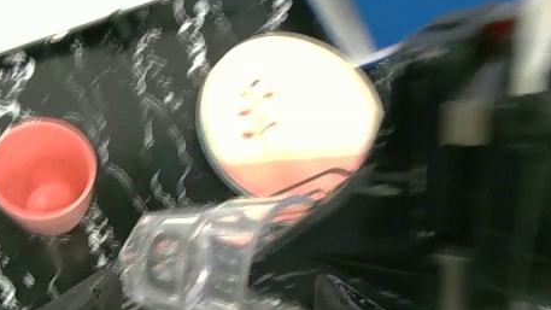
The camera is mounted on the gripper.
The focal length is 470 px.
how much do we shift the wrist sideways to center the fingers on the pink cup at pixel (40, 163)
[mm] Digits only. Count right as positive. -160
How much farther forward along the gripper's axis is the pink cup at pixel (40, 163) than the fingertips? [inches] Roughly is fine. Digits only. 9
